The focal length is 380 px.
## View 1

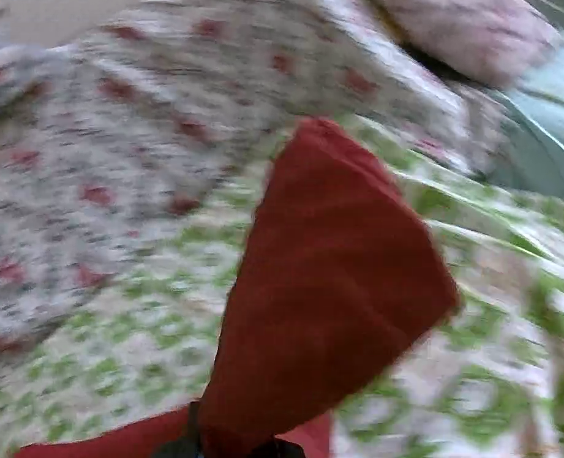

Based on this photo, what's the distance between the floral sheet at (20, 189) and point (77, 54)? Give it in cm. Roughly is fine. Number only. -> 19
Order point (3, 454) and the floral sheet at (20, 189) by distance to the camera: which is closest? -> point (3, 454)
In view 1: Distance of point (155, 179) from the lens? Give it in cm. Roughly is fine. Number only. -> 43
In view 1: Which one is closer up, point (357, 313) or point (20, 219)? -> point (357, 313)
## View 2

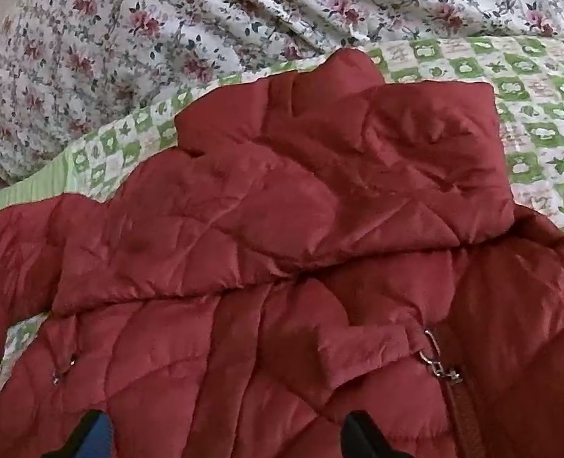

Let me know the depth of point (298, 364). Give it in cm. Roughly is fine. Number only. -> 20
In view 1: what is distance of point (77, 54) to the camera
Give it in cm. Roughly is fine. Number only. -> 40
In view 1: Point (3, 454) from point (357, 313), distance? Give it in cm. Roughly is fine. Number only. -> 44
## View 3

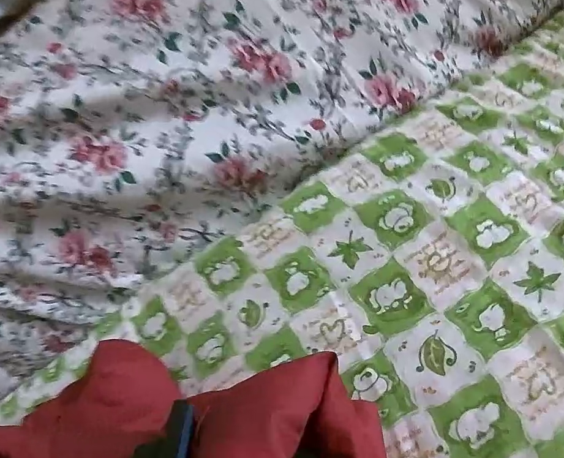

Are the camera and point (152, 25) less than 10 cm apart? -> no
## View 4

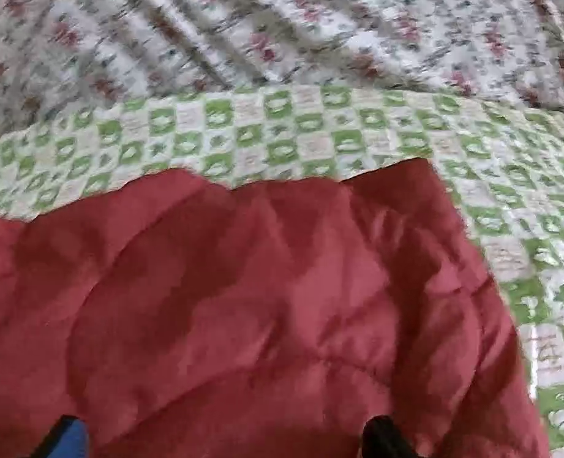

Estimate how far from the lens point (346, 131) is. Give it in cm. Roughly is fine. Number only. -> 44
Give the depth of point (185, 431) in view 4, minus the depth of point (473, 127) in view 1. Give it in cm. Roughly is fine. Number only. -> -32
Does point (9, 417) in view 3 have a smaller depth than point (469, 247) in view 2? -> no
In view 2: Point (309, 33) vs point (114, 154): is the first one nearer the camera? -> yes
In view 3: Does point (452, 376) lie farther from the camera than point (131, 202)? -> no
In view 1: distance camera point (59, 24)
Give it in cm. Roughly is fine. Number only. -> 40
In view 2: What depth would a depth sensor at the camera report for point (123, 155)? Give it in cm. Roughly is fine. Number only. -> 57
